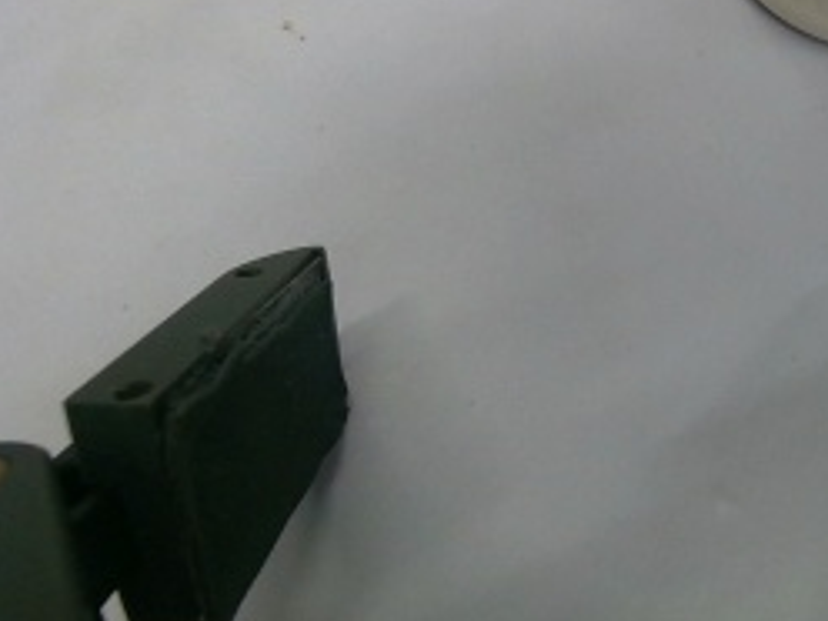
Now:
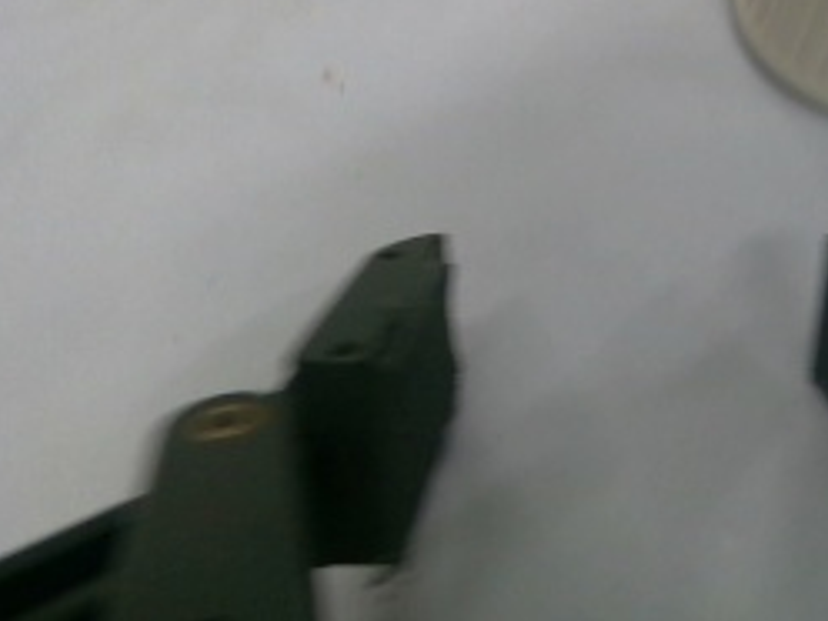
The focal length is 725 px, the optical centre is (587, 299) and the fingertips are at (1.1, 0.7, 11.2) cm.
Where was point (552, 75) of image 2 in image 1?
[527, 13]
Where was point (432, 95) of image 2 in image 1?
[398, 40]
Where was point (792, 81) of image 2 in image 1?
[790, 13]
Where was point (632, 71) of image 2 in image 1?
[613, 6]
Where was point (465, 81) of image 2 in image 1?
[434, 25]
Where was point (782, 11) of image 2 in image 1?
out of view
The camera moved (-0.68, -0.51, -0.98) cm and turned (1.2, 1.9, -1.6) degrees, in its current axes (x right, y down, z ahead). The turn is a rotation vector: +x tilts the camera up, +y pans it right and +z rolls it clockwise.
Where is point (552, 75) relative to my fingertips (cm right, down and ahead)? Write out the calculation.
Match in image 1: (527, 13)
Lens distortion: small
With the camera's turn undone = (527, 13) rotated by (-1.2, -1.9, 1.6) degrees = (511, 28)
Parallax in y = 28 - 75 = -47 px
Pixels from centre = 28 - 299 = -271 px
Depth = (focal length * move down - pixels from centre * move ahead) / parallax = (725 * (-0.51) - (-271) * (-0.98)) / (-47) = (-369.75 - 265.58) / (-47) = -635.33 / (-47) = 13.5 cm
Right of the camera = (x - centre x) * depth / focal length = (552 - 587) * 13.5 / 725 = -0.7 cm
Down from the camera = (y - centre y) * depth / focal length = (75 - 299) * 13.5 / 725 = -4.2 cm
From the fingertips = (right, down, depth) - fingertips = (-0.7, -4.2, 13.5) - (1.1, 0.7, 11.2) = (-1.8, -4.9, 2.3) cm
If I closed now, would that point be between the fingertips? no
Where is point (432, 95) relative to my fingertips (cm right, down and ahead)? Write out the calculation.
Match in image 1: (398, 40)
Lens distortion: small
With the camera's turn undone = (398, 40) rotated by (-1.2, -1.9, 1.6) degrees = (381, 49)
Parallax in x = 381 - 432 = -51 px
Pixels from centre = 381 - 587 = -206 px
Depth = (focal length * move right - pixels from centre * move ahead) / parallax = (725 * (-0.68) - (-206) * (-0.98)) / (-51) = (-493 - 201.88) / (-51) = -694.88 / (-51) = 13.6 cm
Right of the camera = (x - centre x) * depth / focal length = (432 - 587) * 13.6 / 725 = -2.9 cm
Down from the camera = (y - centre y) * depth / focal length = (95 - 299) * 13.6 / 725 = -3.8 cm
From the fingertips = (right, down, depth) - fingertips = (-2.9, -3.8, 13.6) - (1.1, 0.7, 11.2) = (-4.0, -4.5, 2.4) cm
If I closed now, would that point be between the fingertips? no
